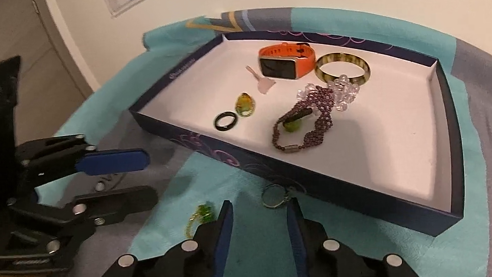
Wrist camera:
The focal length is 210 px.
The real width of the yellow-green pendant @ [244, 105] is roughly 20 millimeters.
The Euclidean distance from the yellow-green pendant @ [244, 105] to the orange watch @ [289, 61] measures 65 millimeters.
